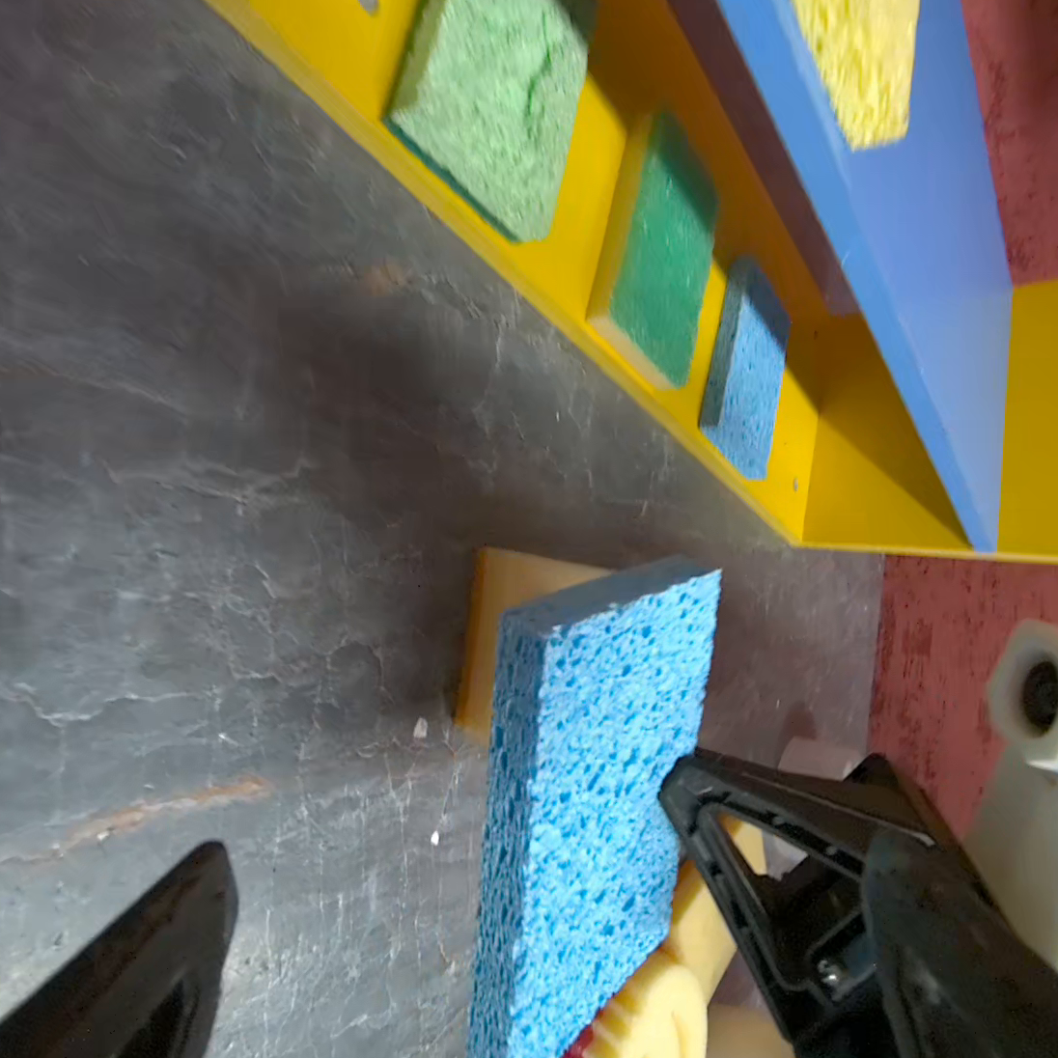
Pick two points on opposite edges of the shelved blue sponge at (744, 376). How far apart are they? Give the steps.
Physical size ≈ 12.2 cm
Opposite edges: (730, 461), (762, 274)
Size in pixels = √((762 - 730)² + (461 - 274)²) = 190 px
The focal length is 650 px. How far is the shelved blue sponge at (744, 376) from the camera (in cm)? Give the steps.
Depth = focal length × physical size / size in pixels = 650 × 12.2 / 190 = 41.7 cm
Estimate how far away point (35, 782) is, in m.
0.164
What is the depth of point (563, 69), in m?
0.267
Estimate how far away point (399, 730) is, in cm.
24.9
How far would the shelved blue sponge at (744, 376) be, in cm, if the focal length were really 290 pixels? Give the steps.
Depth = focal length × physical size / size in pixels = 290 × 12.2 / 190 = 18.6 cm
